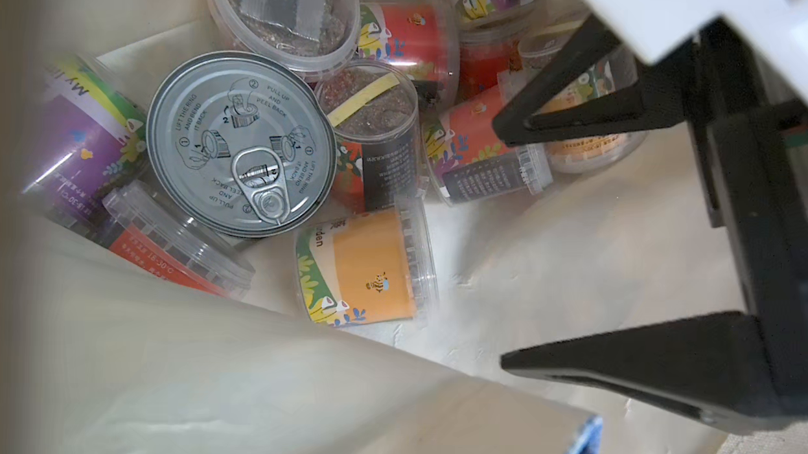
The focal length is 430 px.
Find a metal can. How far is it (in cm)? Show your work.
Position in the image: (240, 134)
Edges: (164, 187), (316, 103)
Size in the image = √((316 - 164)² + (187 - 103)²) = 174 px
Real size ≈ 7.4 cm
Distance = focal length · real size / size in the image = 430 · 7.4 / 174 = 18.3 cm
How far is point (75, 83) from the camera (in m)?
0.181
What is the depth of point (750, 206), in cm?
10.0
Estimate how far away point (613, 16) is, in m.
0.069
